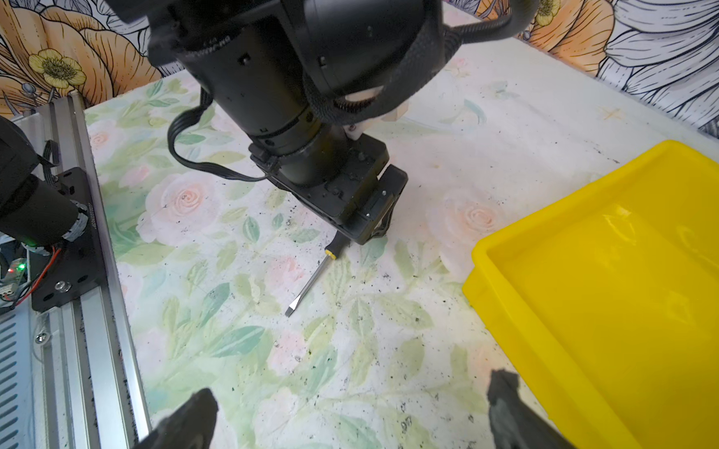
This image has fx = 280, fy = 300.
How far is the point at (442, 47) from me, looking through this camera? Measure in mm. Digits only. 115
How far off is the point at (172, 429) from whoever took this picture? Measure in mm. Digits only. 69
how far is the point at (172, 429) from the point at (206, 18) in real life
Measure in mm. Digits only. 145
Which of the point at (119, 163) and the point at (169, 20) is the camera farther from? point at (119, 163)
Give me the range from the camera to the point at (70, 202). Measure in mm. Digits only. 325
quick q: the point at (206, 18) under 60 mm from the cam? no
